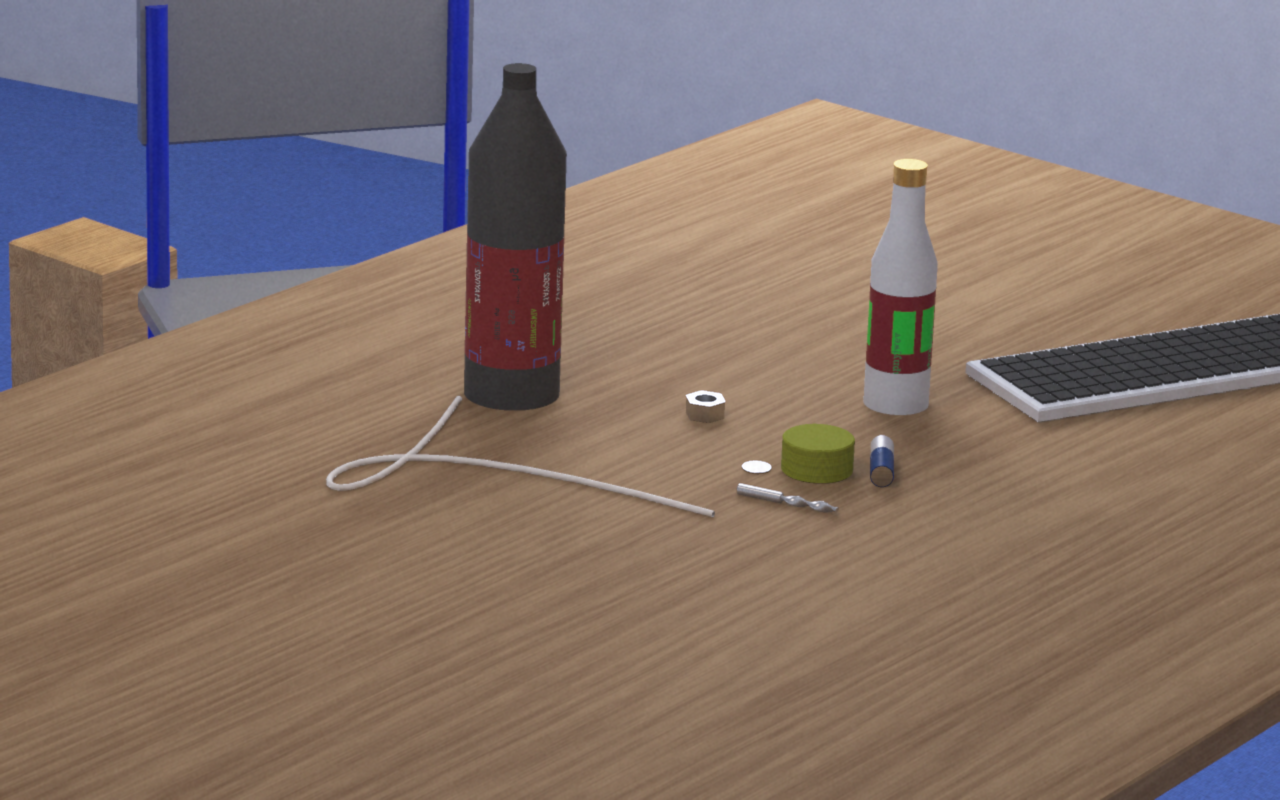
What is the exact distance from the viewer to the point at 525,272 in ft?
12.430

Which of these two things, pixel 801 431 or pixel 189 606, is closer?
pixel 189 606

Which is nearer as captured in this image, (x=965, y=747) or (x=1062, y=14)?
(x=965, y=747)

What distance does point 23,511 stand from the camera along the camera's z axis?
11.768 feet

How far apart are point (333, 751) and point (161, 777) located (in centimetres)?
13.4

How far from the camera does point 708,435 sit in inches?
149.53

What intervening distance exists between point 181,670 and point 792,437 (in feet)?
2.178

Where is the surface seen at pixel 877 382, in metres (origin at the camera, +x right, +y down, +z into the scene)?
(0.217, -0.016, 3.856)

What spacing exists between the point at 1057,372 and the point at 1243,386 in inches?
6.97

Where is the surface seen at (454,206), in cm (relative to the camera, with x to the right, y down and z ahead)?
(-23.3, -24.3, 531.8)

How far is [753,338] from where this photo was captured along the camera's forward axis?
402.9 cm

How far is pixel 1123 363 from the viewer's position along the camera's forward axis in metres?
3.957

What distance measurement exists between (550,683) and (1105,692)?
17.21 inches

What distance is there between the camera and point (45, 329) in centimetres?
565.8

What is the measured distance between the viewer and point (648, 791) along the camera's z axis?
314.5 centimetres

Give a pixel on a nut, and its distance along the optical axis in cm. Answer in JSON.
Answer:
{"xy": [705, 407], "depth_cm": 382.1}

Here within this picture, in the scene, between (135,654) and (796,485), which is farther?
(796,485)

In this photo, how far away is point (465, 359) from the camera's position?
3855 mm
